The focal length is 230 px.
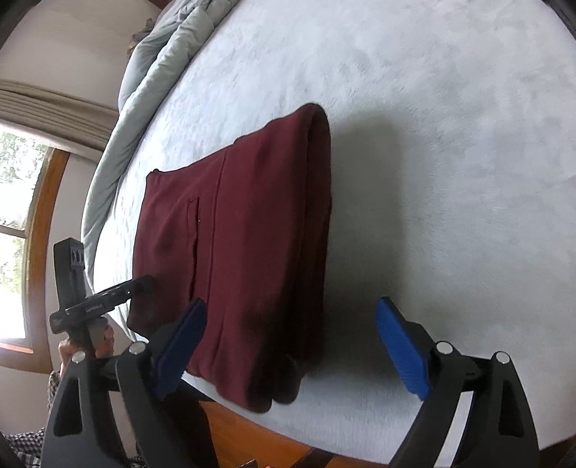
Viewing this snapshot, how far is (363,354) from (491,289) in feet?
0.340

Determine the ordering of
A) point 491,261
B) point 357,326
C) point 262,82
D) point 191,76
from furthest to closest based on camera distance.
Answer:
point 191,76, point 262,82, point 357,326, point 491,261

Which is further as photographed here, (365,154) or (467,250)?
(365,154)

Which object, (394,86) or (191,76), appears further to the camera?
(191,76)

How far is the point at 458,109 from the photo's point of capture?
13.4 cm

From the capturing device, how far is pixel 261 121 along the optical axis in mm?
277

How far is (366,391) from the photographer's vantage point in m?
0.143

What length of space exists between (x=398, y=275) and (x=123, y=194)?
2.701 feet

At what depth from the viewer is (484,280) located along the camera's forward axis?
11.2cm

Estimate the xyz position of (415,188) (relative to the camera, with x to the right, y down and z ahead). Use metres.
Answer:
(0.092, -0.033, 0.150)

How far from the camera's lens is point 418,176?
0.150 meters

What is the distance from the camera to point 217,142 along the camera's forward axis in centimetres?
33.0

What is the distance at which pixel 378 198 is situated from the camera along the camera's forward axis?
0.539 feet

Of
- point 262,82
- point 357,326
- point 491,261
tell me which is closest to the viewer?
point 491,261

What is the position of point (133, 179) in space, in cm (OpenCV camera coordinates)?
(-48.5, -17.4, 61.0)

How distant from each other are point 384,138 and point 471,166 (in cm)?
7.4

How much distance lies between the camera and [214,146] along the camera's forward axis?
1.094 feet

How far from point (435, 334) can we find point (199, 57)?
36.01 inches

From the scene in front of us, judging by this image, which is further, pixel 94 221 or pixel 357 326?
pixel 94 221

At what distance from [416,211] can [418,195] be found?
0.013m

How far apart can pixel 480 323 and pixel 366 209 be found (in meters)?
0.120

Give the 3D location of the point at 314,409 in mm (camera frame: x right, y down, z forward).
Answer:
(23, 155, 164)

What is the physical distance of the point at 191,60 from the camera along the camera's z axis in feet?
2.103
